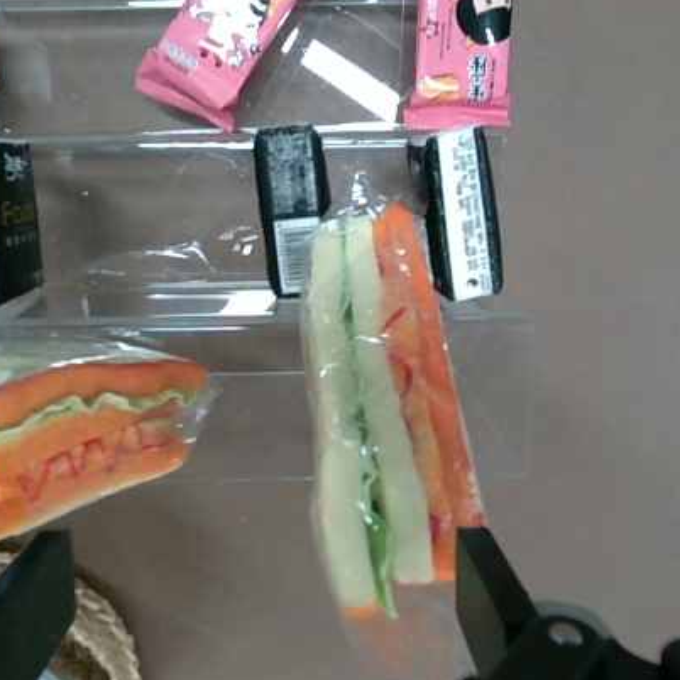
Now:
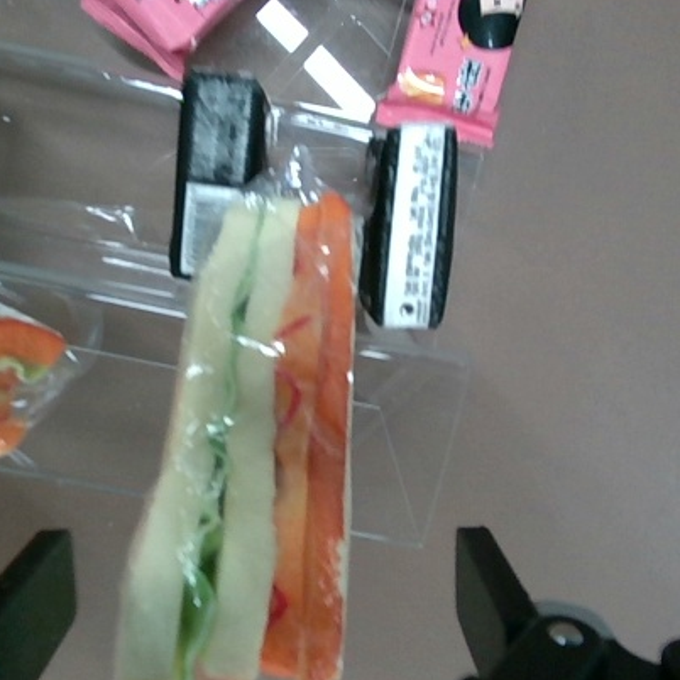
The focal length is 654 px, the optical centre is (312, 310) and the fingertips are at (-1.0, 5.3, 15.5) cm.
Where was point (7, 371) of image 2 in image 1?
[170, 401]
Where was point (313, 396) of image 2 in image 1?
[422, 368]
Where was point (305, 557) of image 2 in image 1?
[446, 487]
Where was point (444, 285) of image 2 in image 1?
[498, 256]
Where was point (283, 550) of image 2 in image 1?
[429, 486]
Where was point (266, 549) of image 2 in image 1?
[416, 487]
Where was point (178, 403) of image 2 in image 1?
[322, 395]
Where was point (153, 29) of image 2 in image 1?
[202, 94]
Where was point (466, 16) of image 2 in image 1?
[464, 19]
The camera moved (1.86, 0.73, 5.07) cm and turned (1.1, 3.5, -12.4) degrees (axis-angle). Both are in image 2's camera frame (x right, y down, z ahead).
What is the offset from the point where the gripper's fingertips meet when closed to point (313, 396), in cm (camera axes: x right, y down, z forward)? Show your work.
Same point in image 1: (422, 368)
Lens distortion: small
Without the rotation = (422, 368) rotated by (-1.1, -3.5, 12.4) degrees = (366, 398)
Disparity in x = 366 - 313 = 53 px
Pixels from centre = 366 - 312 = 54 px
Depth = (focal length · move right - pixels from centre · move ahead) / disparity = (654 · 1.86 - 54 · 5.07) / 53 = (1216.44 - 273.78) / 53 = 942.66 / 53 = 17.8 cm
Right of the camera = (x - centre x) · depth / focal length = (313 - 312) · 17.8 / 654 = 0.0 cm
Down from the camera = (y - centre y) · depth / focal length = (396 - 310) · 17.8 / 654 = 2.3 cm
From the fingertips = (right, down, depth) - fingertips = (0.0, 2.3, 17.8) - (-1.0, 5.3, 15.5) = (1.0, -3.0, 2.3) cm
If I closed now, would that point be between the fingertips? no
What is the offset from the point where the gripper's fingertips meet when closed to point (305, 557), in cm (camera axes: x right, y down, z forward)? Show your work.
Same point in image 1: (446, 487)
Lens distortion: small
Without the rotation = (446, 487) rotated by (-1.1, -3.5, 12.4) degrees = (364, 519)
Disparity in x = 364 - 305 = 59 px
Pixels from centre = 364 - 312 = 52 px
Depth = (focal length · move right - pixels from centre · move ahead) / disparity = (654 · 1.86 - 52 · 5.07) / 59 = (1216.44 - 263.64) / 59 = 952.8 / 59 = 16.1 cm
Right of the camera = (x - centre x) · depth / focal length = (305 - 312) · 16.1 / 654 = -0.2 cm
Down from the camera = (y - centre y) · depth / focal length = (557 - 310) · 16.1 / 654 = 6.1 cm
From the fingertips = (right, down, depth) - fingertips = (-0.2, 6.1, 16.1) - (-1.0, 5.3, 15.5) = (0.8, 0.8, 0.6) cm
If I closed now, would that point be between the fingertips? maybe
